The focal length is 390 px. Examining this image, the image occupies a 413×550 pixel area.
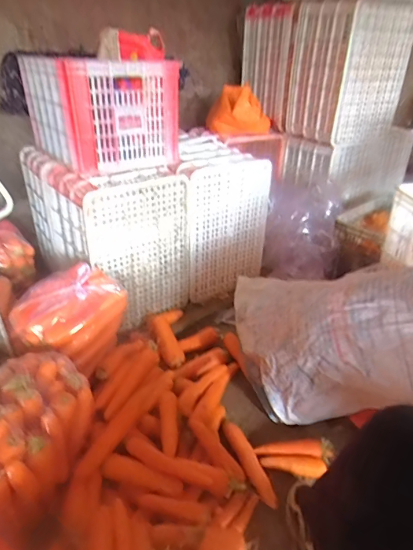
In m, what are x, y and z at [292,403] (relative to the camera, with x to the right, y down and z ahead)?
(0.226, 0.336, 1.016)

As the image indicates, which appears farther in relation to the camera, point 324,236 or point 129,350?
point 324,236

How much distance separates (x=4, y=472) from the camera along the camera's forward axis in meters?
0.66

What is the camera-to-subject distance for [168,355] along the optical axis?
4.073 feet

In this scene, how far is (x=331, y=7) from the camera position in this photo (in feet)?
7.06

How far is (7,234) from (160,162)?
0.62 metres

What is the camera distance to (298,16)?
2.32 metres

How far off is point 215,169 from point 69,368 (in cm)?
81.7

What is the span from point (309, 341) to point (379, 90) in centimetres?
177.8

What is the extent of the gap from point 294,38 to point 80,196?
1869 millimetres

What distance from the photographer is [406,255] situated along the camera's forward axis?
1.03 metres

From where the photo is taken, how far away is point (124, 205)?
116.6 cm

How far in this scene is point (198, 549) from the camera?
721 millimetres

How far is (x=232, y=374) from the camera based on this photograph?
4.096 feet

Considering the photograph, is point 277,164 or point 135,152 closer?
point 135,152

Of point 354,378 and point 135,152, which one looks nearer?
point 354,378

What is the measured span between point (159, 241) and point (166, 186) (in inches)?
7.23

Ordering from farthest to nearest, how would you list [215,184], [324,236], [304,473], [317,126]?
[317,126]
[324,236]
[215,184]
[304,473]

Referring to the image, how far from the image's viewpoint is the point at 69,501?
0.82 meters

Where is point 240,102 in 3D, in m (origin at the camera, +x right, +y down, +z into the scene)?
(0.166, -0.847, 1.909)

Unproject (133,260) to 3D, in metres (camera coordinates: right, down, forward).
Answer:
(-0.236, -0.048, 1.266)

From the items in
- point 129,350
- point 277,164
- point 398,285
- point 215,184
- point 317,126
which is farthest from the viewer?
point 277,164

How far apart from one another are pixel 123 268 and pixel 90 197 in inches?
10.32
